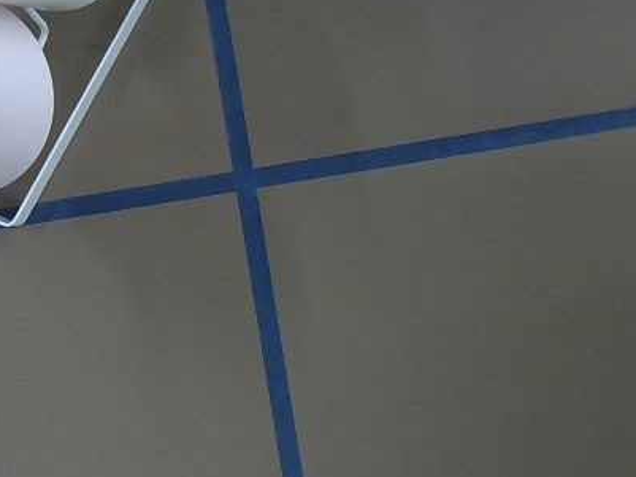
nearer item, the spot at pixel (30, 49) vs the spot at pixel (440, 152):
The spot at pixel (30, 49).
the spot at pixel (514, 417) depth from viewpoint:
37.0 cm.
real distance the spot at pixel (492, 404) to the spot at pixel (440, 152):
12.5 cm.
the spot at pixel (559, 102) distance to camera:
36.6 cm.
